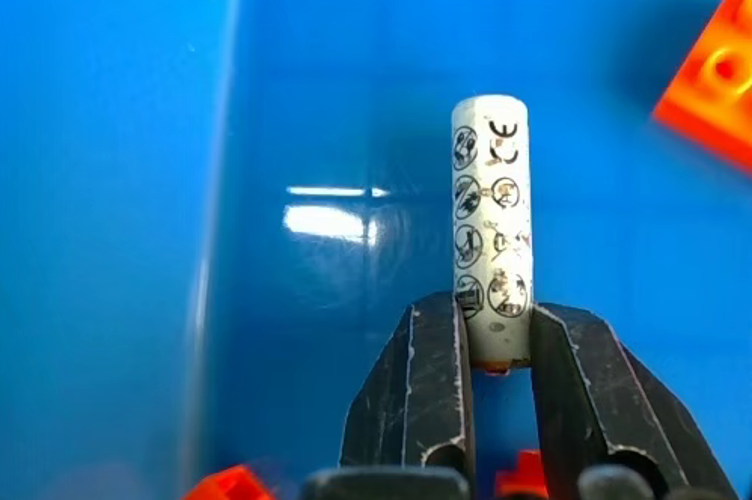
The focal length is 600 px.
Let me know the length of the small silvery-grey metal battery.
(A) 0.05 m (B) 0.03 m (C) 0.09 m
A
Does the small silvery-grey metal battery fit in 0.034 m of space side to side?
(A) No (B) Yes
B
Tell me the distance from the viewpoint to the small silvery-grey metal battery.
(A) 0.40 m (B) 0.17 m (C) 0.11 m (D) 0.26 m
C
